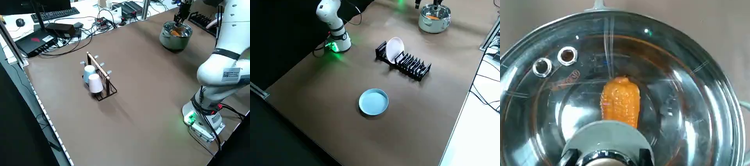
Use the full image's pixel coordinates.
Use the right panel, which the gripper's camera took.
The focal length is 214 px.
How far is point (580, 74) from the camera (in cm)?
26.0
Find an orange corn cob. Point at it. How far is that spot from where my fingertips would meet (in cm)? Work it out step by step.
Where the fingertips would meet: at (608, 159), depth ≈ 15.6 cm
Orange corn cob: at (621, 102), depth ≈ 24.4 cm
Forward = object depth - fingertip depth = 24.4 - 15.6 = 8.8 cm
Right of the fingertips ≈ 0.9 cm
Down from the fingertips ≈ -3.7 cm
Distance = sqrt(forward^2 + right^2 + down^2) = sqrt(8.8^2 + 0.9^2 + (-3.7)^2) = 9.6 cm
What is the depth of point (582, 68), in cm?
25.3
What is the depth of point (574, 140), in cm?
15.6
